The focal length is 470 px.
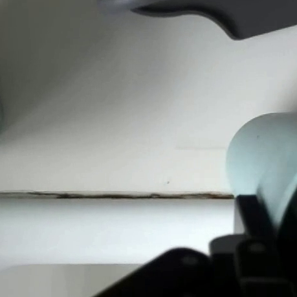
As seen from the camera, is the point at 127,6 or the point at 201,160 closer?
the point at 127,6

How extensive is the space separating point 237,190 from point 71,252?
0.143m

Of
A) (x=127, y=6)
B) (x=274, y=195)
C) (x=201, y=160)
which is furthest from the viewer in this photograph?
(x=201, y=160)

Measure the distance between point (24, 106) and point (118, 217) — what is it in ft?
0.301

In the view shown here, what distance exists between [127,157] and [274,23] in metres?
0.121

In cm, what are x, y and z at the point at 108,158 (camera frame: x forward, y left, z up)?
(30.6, 2.5, -0.7)

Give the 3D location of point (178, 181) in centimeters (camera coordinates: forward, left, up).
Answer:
(30.6, -2.0, -2.1)

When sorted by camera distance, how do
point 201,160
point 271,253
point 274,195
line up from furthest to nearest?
point 201,160
point 274,195
point 271,253

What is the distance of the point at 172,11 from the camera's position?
0.267 m

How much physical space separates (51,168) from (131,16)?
0.108m

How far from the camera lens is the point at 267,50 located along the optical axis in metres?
0.290

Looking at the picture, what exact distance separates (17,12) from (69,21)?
1.23 inches

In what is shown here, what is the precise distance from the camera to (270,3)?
10.65 inches

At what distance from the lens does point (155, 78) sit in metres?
0.297

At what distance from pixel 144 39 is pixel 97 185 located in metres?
0.097

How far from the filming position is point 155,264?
117 millimetres

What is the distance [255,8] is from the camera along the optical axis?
10.69 inches

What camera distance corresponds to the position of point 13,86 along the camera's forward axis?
0.303 m

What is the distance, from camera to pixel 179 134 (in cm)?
30.1

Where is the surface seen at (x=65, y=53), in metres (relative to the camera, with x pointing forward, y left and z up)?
(0.298, 0.050, 0.058)

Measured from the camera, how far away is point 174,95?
11.71 inches

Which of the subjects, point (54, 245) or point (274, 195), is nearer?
point (274, 195)
